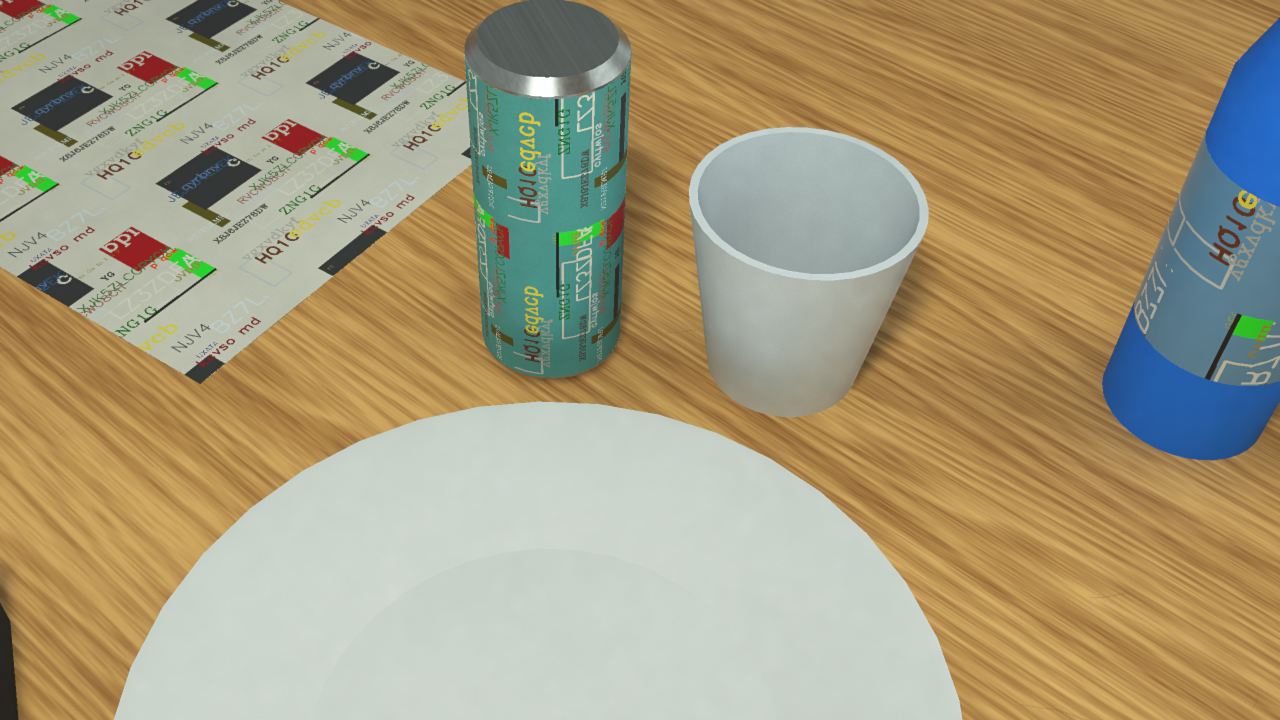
the can seen at (549, 182) → the surface at (761, 525) length	0.132 m
distance from camera to the can seen at (549, 182)	0.430 m
3D distance between the surface at (97, 271) and the cup seen at (802, 227)	0.280 m
the cup seen at (802, 227) distance from viewpoint	0.506 m
viewer distance to the surface at (227, 143)	0.593 m
the surface at (211, 581)/the surface at (97, 271) closer to camera	the surface at (211, 581)
estimated depth of the surface at (465, 649)	0.416 m
closer one (the surface at (1083, 634), the surface at (368, 218))	the surface at (1083, 634)
